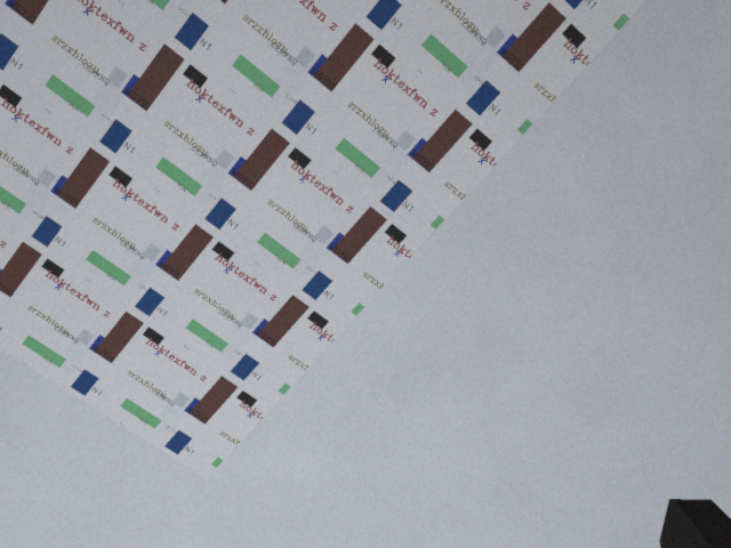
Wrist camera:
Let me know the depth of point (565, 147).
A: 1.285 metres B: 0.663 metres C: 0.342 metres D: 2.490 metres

C

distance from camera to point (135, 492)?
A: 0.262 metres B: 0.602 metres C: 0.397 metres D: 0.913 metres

C

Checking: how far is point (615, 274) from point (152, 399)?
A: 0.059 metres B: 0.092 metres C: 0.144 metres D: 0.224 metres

D

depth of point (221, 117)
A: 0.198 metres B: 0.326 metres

B

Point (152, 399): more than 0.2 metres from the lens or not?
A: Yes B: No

A

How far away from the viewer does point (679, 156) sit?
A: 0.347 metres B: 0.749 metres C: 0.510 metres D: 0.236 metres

A

